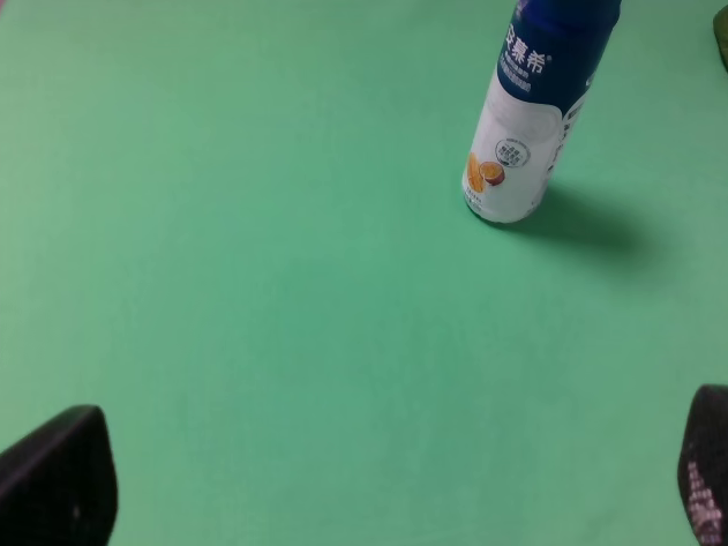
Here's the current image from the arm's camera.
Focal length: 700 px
[request] What's the straight distance from the spot at pixel 553,483 over to the spot at pixel 94,401, in metres? Leave out the unit.
[reply] 0.234
[request] Find the real distance, not the image one, between the spot at pixel 603,454 and the spot at pixel 137,292. (in metres) Leave out the unit.
[reply] 0.263
[request] Guess how far the spot at pixel 137,292 is from the lens. (in metres) Leave out the unit.
[reply] 0.390
[request] How far does the camera sit from the spot at pixel 603,454, in metres? Leave out the unit.
[reply] 0.365
[request] Guess how far the spot at pixel 235,441 is from the lens. (in metres) Leave out the unit.
[reply] 0.352
[request] What's the camera's distance to the spot at pixel 94,401, in metres? Leave out the unit.
[reply] 0.356
[request] Could you work out the distance between the spot at pixel 404,55 and the spot at pixel 235,441, in metres? Leave out the unit.
[reply] 0.299
